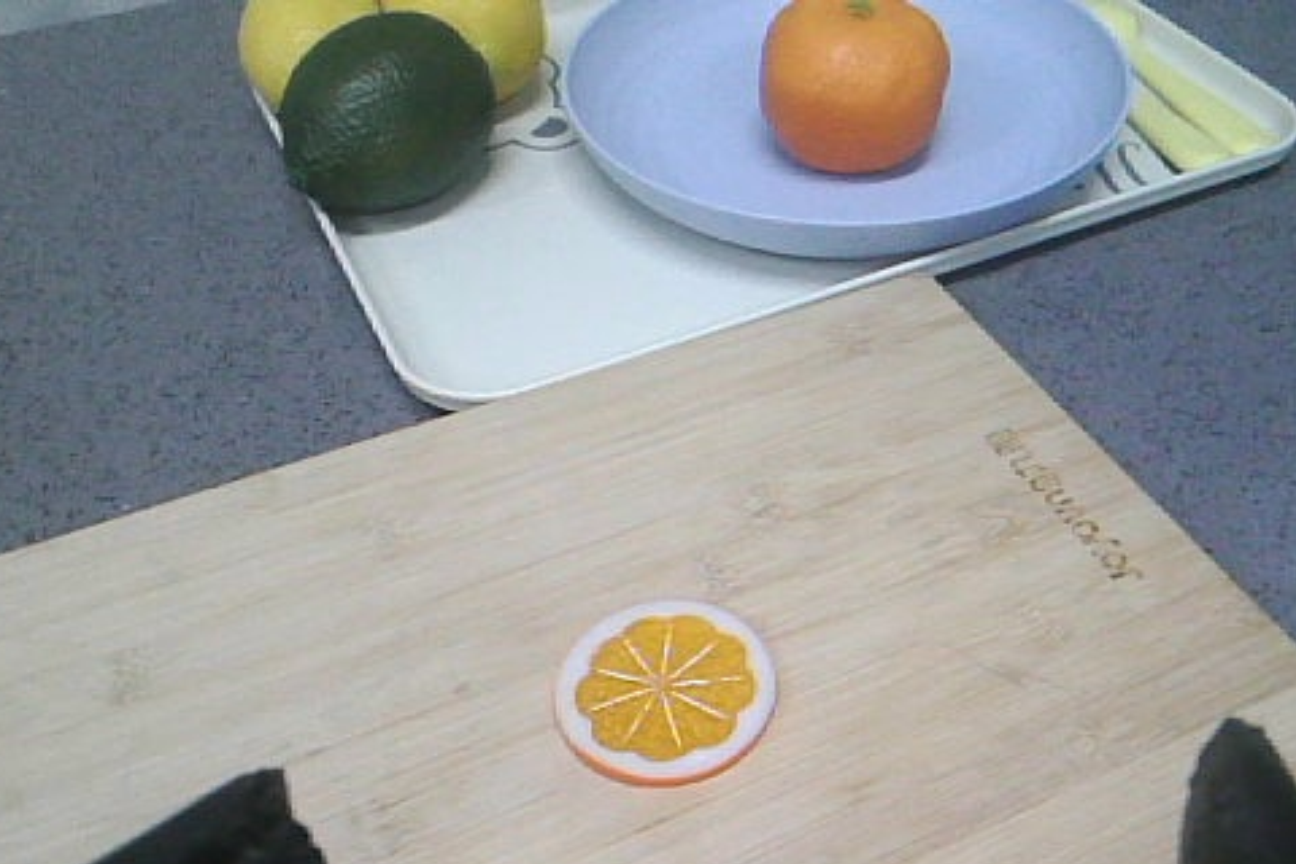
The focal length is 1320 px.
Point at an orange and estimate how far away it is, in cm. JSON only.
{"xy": [851, 68], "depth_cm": 48.6}
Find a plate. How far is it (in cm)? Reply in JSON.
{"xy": [660, 87], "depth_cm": 58.5}
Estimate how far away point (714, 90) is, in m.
0.586
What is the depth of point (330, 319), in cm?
47.7
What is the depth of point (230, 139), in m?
0.560
